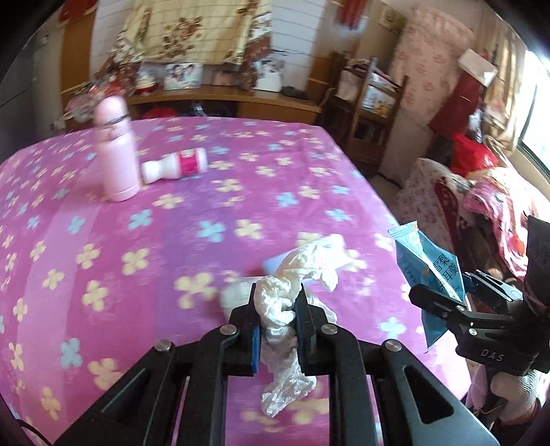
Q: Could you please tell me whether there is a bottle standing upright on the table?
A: Yes, a bottle is standing upright on the table.
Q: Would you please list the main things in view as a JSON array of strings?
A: ["black robotic grippers", "crumpled white tissue-like material", "light blue packet or bag", "pink bottle", "white bottle lying on its side", "flowered tablecloth", "wooden furniture", "patterned curtains", "pile of fabric"]
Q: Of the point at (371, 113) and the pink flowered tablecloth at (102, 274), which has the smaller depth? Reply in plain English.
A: The closer one is the pink flowered tablecloth.
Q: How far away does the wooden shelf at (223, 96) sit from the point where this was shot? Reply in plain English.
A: That's 1071 mm.
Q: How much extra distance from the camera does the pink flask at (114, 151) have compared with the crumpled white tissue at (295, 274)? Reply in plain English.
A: By about 114 mm.
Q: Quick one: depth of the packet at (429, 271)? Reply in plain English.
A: The camera is 137 mm from the packet at (429, 271).
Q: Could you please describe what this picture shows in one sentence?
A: Two black robotic grippers work over a table with a flowered cloth, one holding crumpled white material and the other a light blue packet or bag, in a cluttered room.
